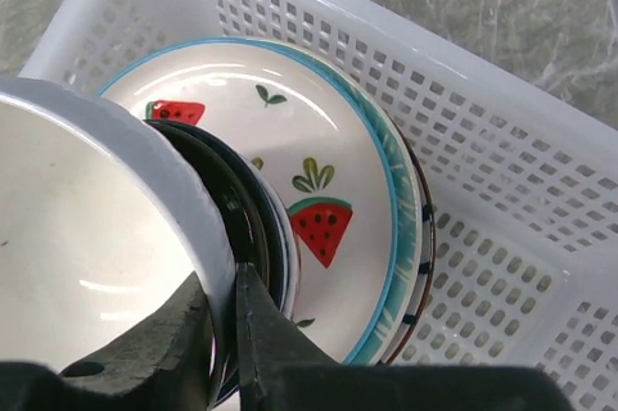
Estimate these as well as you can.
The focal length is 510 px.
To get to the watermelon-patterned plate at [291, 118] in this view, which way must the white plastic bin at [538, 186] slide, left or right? Left
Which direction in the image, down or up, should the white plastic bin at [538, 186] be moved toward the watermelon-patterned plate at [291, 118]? Up
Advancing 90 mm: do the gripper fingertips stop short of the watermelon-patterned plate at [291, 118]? Yes
